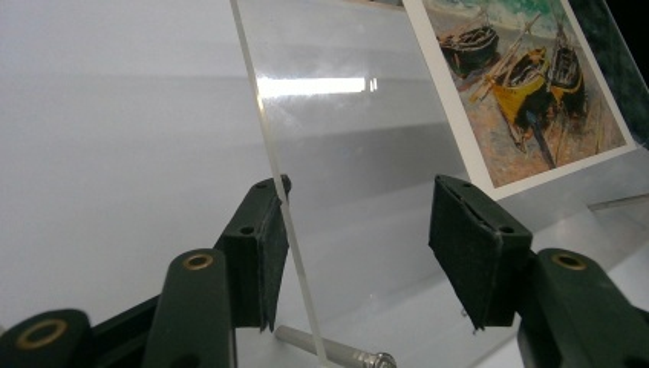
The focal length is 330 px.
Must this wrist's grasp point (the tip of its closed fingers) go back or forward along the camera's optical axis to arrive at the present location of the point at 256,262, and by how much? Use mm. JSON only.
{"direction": "back", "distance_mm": 43}

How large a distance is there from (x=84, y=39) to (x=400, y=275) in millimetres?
239

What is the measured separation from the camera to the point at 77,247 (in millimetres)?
136

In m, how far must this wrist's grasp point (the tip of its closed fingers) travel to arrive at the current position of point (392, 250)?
0.07

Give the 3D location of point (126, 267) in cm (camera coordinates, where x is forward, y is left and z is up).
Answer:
(13.8, 8.3, -3.5)

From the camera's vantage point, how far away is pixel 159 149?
0.585ft

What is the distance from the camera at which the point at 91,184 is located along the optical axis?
154mm

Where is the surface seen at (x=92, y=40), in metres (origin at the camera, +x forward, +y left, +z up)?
(0.210, 0.148, 0.092)

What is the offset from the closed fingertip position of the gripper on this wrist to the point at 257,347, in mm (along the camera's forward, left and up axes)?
(23, 37, -60)

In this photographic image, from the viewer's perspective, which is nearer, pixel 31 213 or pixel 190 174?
pixel 31 213

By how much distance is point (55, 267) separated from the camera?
5.09 inches

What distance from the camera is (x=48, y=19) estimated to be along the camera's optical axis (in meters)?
0.21

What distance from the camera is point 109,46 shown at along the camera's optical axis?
21.2 centimetres

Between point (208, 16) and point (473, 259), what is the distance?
0.928 ft

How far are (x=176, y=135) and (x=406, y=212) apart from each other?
5.40 inches

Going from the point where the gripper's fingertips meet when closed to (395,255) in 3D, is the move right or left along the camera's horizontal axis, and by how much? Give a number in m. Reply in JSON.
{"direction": "right", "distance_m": 0.028}

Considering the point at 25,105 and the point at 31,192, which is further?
the point at 25,105

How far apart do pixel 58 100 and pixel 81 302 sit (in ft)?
0.37

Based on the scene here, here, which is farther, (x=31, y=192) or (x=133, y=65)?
(x=133, y=65)

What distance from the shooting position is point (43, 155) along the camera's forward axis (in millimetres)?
154

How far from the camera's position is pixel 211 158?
7.36 inches

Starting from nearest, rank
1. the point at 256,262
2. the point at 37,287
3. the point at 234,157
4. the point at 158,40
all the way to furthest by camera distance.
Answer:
the point at 256,262
the point at 37,287
the point at 234,157
the point at 158,40

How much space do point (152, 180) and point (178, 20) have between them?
15.5 centimetres

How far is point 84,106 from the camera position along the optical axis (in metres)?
0.18

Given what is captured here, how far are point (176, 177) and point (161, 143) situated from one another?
0.02 meters

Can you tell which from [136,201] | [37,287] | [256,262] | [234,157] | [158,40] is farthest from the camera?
[158,40]

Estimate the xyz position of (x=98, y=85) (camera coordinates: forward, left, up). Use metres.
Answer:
(0.190, 0.130, 0.057)
